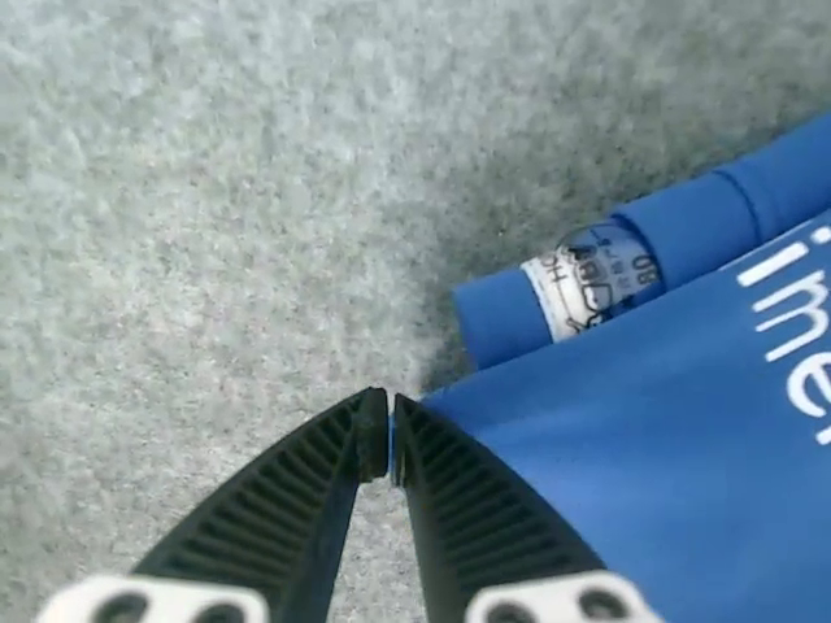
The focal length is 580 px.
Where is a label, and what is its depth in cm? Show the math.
Pixel: (591, 279)
Edge pixels: (540, 306), (642, 243)
Size in pixels = √((642 - 540)² + (306 - 243)²) = 120 px
Physical size ≈ 2.5 cm
Depth = focal length × physical size / size in pixels = 580 × 2.5 / 120 = 12.1 cm
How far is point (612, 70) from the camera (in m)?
0.12
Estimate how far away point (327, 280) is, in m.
0.14
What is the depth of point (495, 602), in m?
0.07
